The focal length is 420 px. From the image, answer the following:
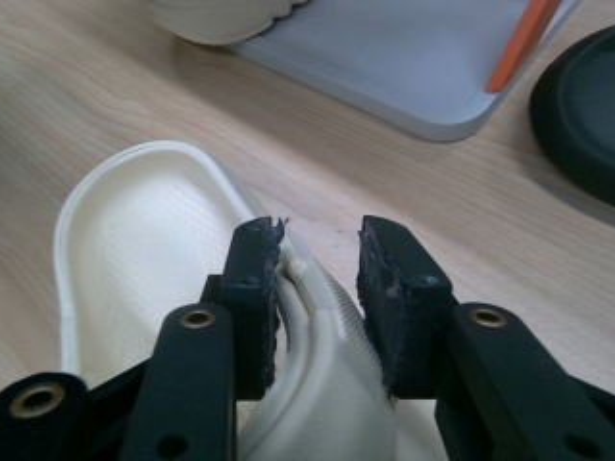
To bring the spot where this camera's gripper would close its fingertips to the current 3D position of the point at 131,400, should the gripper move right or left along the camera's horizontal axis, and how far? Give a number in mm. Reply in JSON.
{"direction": "left", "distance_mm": 30}

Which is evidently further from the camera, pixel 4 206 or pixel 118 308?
pixel 4 206

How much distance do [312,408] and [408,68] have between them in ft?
0.634

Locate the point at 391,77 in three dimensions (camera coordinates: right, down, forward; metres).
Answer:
(0.043, -0.080, 0.221)

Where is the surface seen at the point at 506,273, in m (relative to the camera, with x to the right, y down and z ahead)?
(0.081, 0.018, 0.175)

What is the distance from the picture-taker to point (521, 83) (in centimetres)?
21.9

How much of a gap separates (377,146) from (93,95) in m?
0.194

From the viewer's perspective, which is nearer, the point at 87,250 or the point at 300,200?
the point at 87,250

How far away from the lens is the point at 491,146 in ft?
0.671

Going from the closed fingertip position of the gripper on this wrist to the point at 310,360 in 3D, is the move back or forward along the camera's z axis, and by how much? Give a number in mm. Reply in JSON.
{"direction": "back", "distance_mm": 27}

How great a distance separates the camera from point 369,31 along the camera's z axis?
0.792ft

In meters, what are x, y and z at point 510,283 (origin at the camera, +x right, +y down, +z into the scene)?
(0.081, 0.021, 0.173)

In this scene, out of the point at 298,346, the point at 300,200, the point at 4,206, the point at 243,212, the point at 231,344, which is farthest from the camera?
the point at 4,206

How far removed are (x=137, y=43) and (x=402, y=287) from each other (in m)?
0.291

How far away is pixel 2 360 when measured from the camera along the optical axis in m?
0.191

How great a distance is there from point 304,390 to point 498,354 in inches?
1.40

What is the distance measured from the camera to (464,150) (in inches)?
8.10

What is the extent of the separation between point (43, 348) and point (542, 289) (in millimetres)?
222

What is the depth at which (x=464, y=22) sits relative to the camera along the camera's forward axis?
0.231 m

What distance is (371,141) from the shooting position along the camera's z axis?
0.217 m

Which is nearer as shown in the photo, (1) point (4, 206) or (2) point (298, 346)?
(2) point (298, 346)

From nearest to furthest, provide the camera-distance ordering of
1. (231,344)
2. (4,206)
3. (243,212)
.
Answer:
1. (231,344)
2. (243,212)
3. (4,206)

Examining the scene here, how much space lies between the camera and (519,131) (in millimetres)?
206

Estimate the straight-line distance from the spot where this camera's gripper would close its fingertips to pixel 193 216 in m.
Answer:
0.078

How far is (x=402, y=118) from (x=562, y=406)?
176mm

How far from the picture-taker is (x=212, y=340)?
0.211ft

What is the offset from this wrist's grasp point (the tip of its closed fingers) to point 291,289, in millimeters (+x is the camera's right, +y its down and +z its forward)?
(-6, 8, -8)
